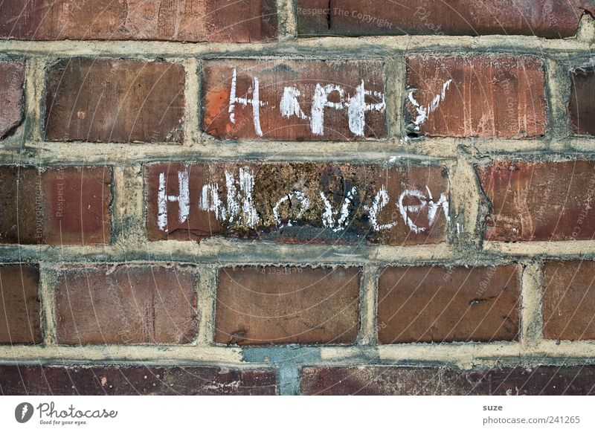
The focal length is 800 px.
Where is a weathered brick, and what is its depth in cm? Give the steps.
Location: (297, 202)
Edges: (147, 200), (446, 204)
Apparent size = √((446 - 147)² + (204 - 200)²) = 299 px
True size ≈ 24.0 cm
Depth = focal length × true size / apparent size = 800 × 24.0 / 299 = 64.2 cm
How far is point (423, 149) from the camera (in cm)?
64.1
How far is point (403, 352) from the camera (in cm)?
66.1
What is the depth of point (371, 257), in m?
0.648
